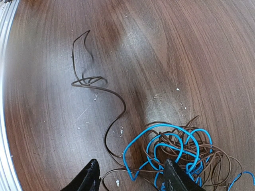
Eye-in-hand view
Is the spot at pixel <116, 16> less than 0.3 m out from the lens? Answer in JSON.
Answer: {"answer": true}
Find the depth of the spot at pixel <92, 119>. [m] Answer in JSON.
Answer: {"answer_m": 0.145}
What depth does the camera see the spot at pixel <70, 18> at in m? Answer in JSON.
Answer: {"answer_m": 0.174}
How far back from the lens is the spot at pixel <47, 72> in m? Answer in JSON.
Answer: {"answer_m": 0.163}
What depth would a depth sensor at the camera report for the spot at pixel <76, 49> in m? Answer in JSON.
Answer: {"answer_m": 0.162}
